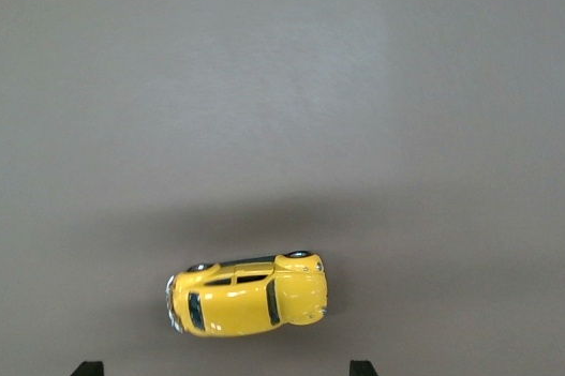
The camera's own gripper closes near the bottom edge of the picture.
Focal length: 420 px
With 20 cm more along my pointing direction, would I still be short of the car at x=246, y=294?
(A) Yes
(B) No
Answer:
(B) No
